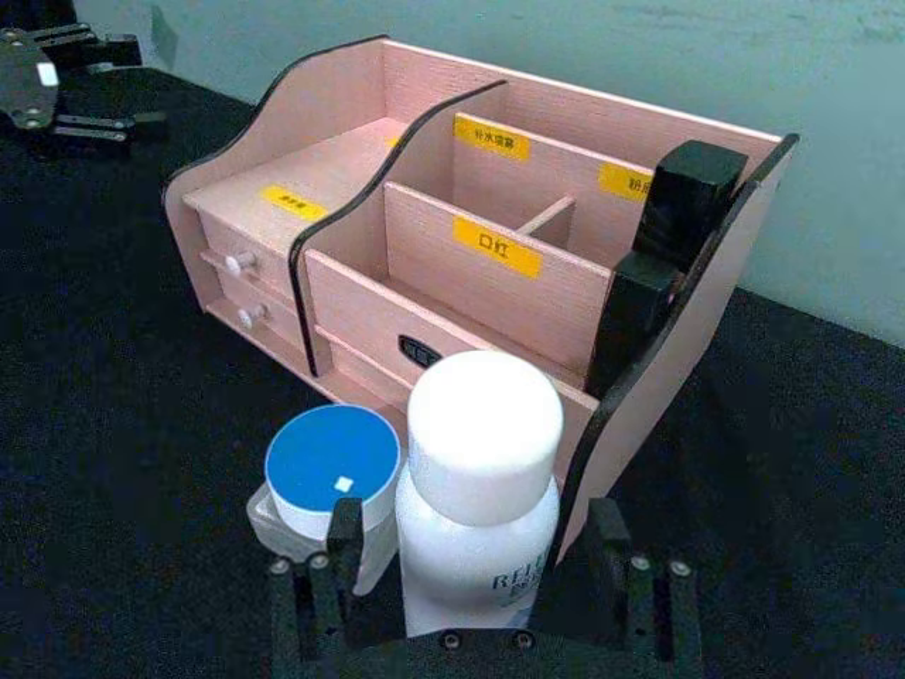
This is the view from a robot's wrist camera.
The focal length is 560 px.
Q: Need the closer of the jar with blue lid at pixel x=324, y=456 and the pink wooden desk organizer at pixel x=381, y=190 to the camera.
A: jar with blue lid
